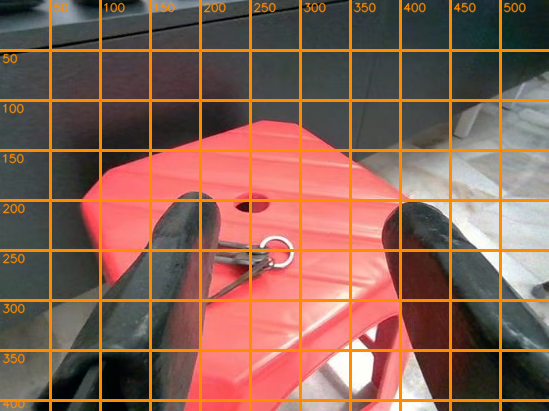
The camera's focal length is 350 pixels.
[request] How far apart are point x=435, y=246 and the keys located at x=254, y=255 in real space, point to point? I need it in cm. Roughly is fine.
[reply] 21
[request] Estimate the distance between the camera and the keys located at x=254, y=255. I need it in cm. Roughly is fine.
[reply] 27
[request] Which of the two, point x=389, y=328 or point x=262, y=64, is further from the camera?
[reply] point x=262, y=64
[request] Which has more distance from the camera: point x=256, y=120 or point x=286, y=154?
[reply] point x=256, y=120
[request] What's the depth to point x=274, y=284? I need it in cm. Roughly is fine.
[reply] 26
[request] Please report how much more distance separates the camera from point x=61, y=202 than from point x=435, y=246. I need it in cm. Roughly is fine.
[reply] 33
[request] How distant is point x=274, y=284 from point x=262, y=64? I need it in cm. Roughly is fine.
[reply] 33
